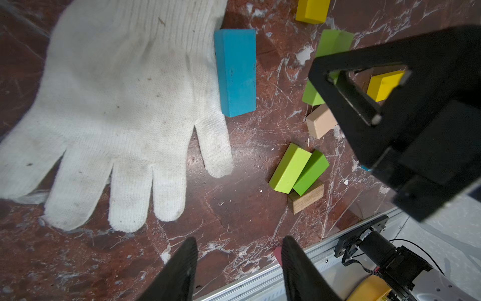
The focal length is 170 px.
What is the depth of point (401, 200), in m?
0.07
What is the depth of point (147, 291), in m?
0.06
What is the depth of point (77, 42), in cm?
9.6
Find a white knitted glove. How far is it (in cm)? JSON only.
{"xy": [129, 86], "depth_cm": 11.6}
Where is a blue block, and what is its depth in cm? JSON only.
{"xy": [234, 41], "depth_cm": 12.3}
